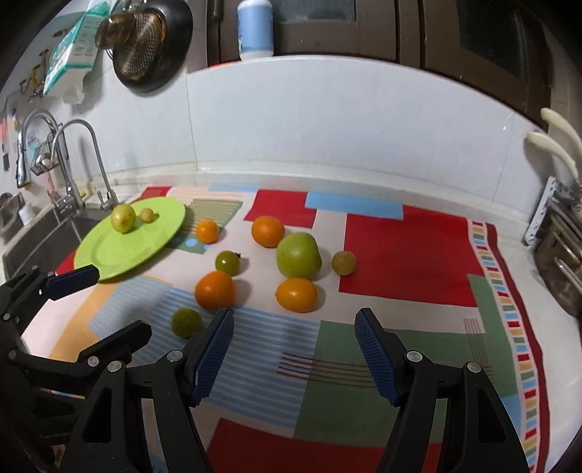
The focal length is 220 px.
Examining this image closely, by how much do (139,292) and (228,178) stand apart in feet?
0.860

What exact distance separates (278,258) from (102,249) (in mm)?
313

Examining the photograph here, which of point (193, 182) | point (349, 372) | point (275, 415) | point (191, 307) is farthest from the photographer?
point (193, 182)

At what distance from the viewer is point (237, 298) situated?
0.220 meters

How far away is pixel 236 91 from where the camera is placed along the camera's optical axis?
0.297 m

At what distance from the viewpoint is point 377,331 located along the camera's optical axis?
0.303 feet

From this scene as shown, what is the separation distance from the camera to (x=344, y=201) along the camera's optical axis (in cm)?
35.2

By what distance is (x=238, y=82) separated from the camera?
0.286 meters

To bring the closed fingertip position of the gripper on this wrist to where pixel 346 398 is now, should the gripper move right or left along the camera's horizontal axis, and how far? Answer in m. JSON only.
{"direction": "right", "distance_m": 0.039}

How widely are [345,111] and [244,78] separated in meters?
0.174

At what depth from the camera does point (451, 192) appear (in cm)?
31.5

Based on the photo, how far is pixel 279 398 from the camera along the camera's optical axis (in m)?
0.143

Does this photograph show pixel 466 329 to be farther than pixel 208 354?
Yes

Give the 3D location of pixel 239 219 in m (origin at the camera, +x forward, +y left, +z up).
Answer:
(0.333, 0.084, 0.047)

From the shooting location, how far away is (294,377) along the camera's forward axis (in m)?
0.157

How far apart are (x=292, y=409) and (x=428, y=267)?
22.5cm

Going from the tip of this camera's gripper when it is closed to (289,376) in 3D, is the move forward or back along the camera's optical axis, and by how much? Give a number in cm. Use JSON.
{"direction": "forward", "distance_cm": 2.9}

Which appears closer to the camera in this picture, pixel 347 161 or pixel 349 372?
pixel 349 372

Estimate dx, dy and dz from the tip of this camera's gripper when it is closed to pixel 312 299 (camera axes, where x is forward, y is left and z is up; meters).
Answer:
(0.066, -0.015, -0.007)

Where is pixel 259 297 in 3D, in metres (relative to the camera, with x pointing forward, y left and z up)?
(0.222, 0.035, -0.047)

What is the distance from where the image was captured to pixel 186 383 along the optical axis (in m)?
0.063

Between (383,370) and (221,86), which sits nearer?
(383,370)

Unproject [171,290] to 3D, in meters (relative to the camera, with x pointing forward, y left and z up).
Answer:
(0.224, 0.139, -0.046)

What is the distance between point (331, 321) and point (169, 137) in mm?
457

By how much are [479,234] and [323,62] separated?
1.224 feet

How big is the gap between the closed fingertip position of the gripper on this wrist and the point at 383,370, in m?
0.066

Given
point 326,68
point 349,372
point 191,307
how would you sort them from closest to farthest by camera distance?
point 349,372
point 191,307
point 326,68
